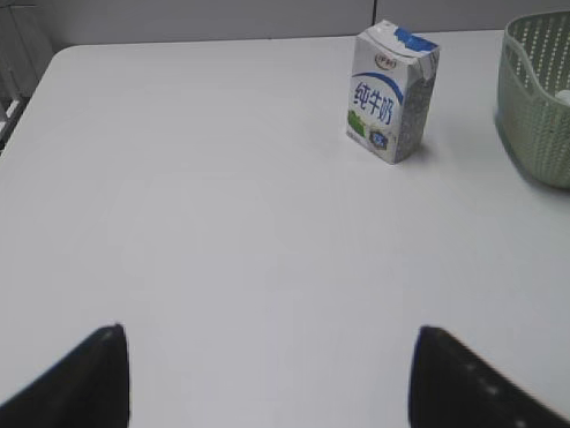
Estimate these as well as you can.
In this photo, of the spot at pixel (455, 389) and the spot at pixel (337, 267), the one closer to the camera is the spot at pixel (455, 389).
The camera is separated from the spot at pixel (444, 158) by 52.0 cm.
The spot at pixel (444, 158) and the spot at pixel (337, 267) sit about 16.1 cm from each other.
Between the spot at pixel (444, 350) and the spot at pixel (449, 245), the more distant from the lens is the spot at pixel (449, 245).
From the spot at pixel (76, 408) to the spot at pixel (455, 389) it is 6.2 cm.
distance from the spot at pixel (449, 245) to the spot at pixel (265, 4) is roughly 36.3 cm
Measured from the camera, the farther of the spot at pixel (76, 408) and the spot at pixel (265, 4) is the spot at pixel (265, 4).
